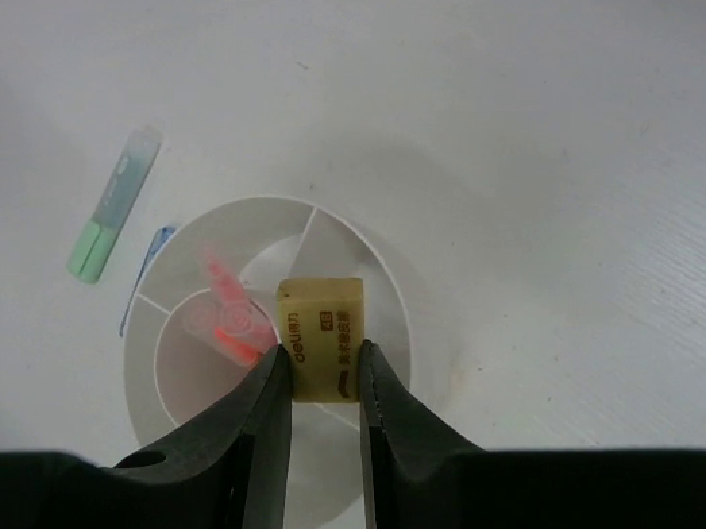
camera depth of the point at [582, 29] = 28 cm
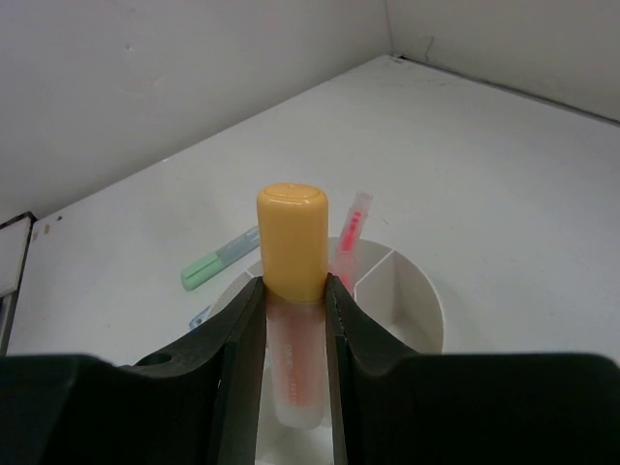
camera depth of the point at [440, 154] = 46 cm
